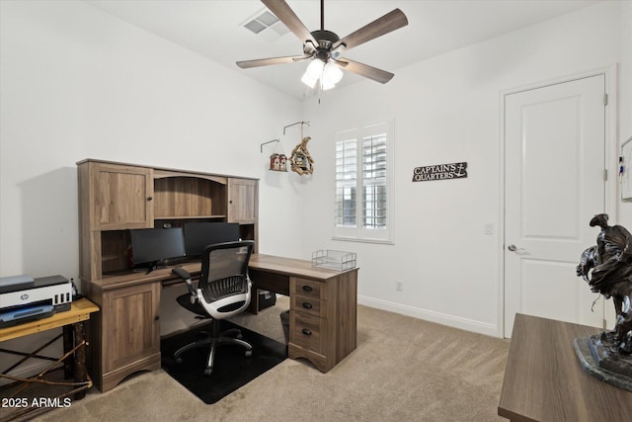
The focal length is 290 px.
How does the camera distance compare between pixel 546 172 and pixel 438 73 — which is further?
pixel 438 73

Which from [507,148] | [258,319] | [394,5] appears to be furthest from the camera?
[258,319]

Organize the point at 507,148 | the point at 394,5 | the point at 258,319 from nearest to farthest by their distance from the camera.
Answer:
1. the point at 394,5
2. the point at 507,148
3. the point at 258,319

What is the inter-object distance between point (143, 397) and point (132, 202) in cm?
151

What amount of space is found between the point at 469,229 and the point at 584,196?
99cm

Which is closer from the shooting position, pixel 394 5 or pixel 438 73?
pixel 394 5

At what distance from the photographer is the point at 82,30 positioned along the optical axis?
8.27 ft

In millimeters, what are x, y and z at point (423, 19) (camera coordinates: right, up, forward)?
(1012, 1809, 2715)

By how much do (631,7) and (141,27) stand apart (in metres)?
4.17

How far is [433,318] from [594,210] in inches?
74.6

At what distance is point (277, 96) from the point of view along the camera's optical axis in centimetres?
435

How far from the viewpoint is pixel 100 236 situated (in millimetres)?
2289

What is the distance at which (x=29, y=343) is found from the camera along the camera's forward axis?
88.5 inches

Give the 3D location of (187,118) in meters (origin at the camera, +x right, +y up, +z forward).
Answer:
(-1.47, 1.06, 3.28)

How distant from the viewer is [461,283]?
324 cm

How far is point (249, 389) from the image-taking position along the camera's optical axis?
85.1 inches

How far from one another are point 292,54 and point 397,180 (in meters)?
1.98

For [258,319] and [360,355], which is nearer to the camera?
[360,355]

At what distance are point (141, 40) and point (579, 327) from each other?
4.07 meters

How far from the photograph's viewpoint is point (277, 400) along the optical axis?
2.05m

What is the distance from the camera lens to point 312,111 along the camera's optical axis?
4637mm

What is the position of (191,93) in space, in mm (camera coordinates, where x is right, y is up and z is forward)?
(-1439, 1354, 3312)

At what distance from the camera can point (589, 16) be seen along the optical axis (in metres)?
2.54
